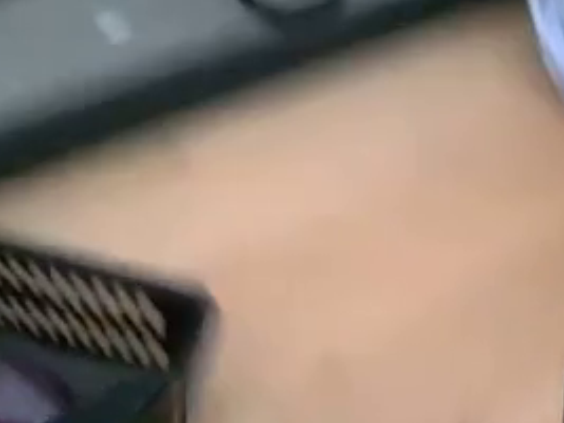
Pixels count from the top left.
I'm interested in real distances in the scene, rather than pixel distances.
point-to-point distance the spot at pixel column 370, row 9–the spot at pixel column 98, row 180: 0.138 m
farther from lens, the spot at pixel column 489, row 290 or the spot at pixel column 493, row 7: The spot at pixel column 493, row 7
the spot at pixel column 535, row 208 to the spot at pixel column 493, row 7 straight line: 0.112 m
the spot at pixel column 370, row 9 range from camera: 0.305 m
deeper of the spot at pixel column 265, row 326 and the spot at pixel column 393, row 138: The spot at pixel column 393, row 138
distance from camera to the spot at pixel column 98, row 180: 0.278 m
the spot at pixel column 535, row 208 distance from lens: 0.277 m
